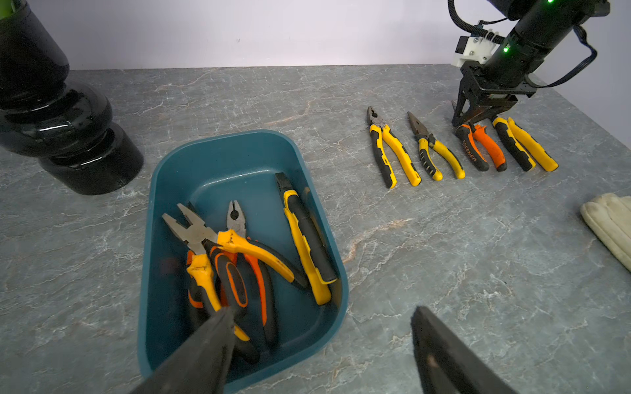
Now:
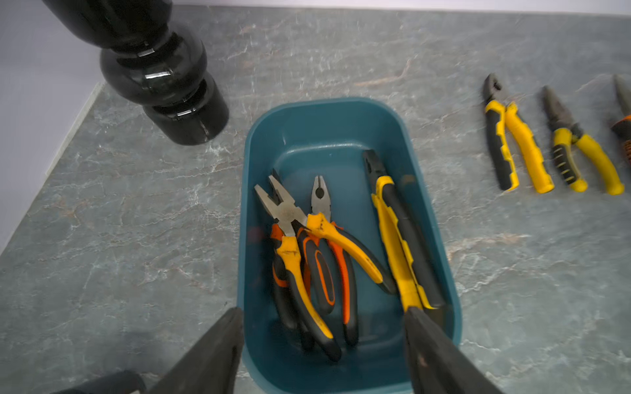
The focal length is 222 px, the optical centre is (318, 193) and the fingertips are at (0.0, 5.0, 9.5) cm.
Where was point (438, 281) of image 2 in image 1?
[330, 260]
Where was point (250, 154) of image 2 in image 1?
[157, 187]
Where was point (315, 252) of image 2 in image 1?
[227, 264]
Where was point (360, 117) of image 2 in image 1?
[263, 145]
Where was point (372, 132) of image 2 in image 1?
[277, 157]
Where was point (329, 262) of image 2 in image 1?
[244, 272]
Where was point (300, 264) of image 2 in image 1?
[213, 280]
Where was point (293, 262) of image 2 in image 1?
[204, 277]
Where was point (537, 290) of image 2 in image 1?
[422, 259]
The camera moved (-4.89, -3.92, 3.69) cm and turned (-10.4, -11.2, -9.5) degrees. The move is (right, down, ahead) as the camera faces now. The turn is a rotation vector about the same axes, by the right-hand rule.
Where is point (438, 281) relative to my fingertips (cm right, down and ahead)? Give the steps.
Same point in image 1: (330, 260)
Lens distortion: small
Corrected for the turn = (330, 260) rotated by (10.4, 11.2, 9.5) degrees = (365, 224)
Disparity in x = 365 − 438 = -73 px
Pixels from centre = 365 − 318 = 47 px
Depth = (focal length × move right − pixels from centre × move ahead) / disparity = (222 × (-4.89) − 47 × 3.69) / (-73) = (-1085.58 − 173.43) / (-73) = -1259.01 / (-73) = 17.2 cm
Right of the camera ≈ 9.3 cm
Down from the camera ≈ 6.4 cm
Offset = (right, down, depth) − fingertips = (9.3, 6.4, 17.2) − (0.0, 5.0, 9.5) = (9.3, 1.4, 7.7) cm
Is that point where the fingertips would close? no
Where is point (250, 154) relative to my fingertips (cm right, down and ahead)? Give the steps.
Same point in image 1: (157, 187)
Lens distortion: small
Corrected for the turn = (157, 187) rotated by (10.4, 11.2, 9.5) degrees = (218, 128)
Disparity in x = 218 − 250 = -32 px
Pixels from centre = 218 − 318 = -100 px
Depth = (focal length × move right − pixels from centre × move ahead) / disparity = (222 × (-4.89) − (-100) × 3.69) / (-32) = (-1085.58 − (-369)) / (-32) = -716.58 / (-32) = 22.4 cm
Right of the camera ≈ -6.9 cm
Down from the camera ≈ -3.8 cm
Offset = (right, down, depth) − fingertips = (-6.9, -3.8, 22.4) − (0.0, 5.0, 9.5) = (-6.9, -8.8, 12.9) cm
Is that point where the fingertips would close? no
